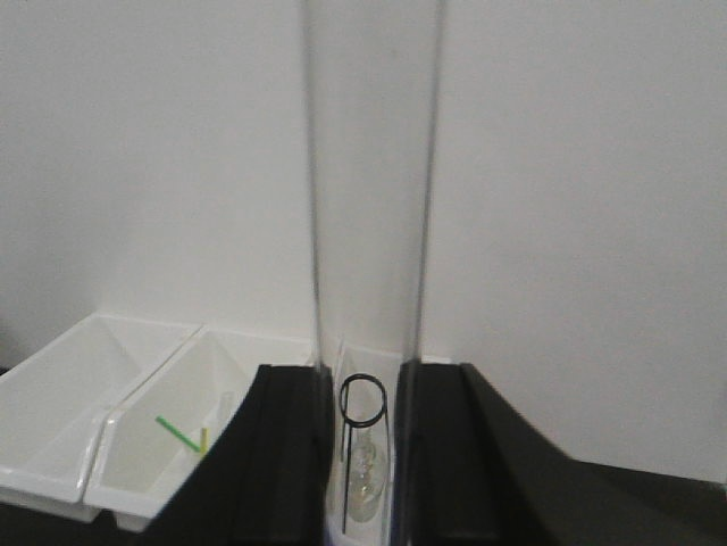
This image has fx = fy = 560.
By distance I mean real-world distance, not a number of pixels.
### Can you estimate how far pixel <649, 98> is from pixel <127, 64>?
547 millimeters

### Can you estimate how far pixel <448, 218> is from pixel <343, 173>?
126 millimeters

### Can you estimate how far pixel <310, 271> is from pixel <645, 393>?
404 millimeters

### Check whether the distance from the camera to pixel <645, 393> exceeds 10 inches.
yes

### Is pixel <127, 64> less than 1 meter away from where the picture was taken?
yes

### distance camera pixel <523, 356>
653 millimeters

